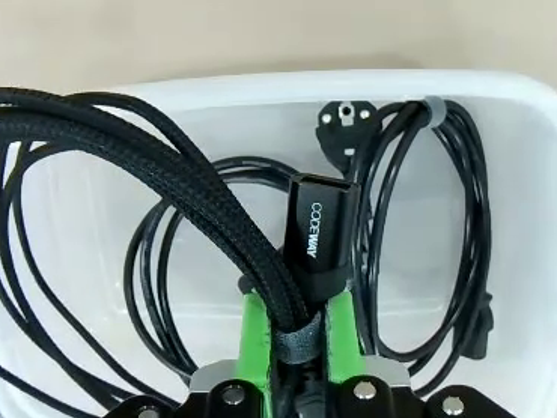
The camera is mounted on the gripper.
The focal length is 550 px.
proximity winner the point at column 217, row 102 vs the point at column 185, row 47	point at column 217, row 102
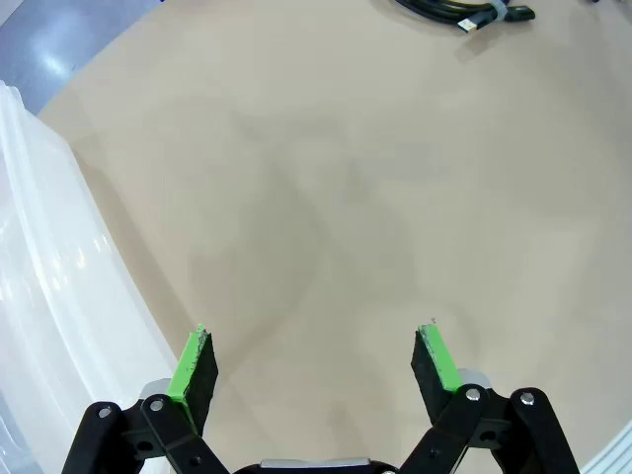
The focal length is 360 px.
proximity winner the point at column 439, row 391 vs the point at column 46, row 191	point at column 439, row 391
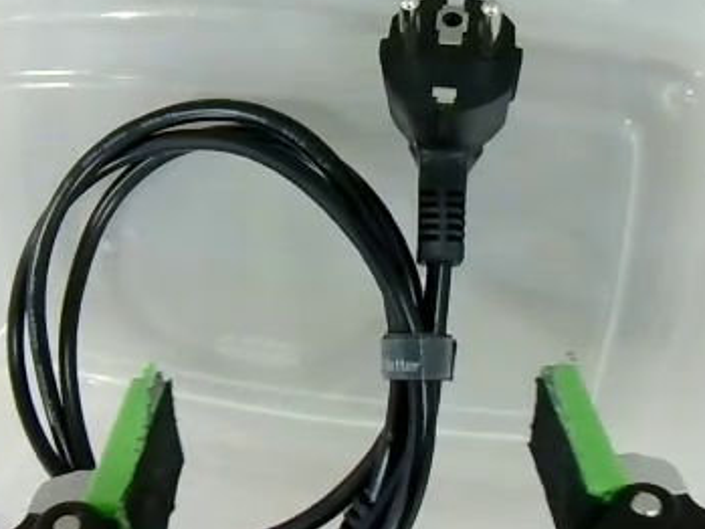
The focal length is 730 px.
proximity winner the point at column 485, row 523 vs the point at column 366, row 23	point at column 366, row 23
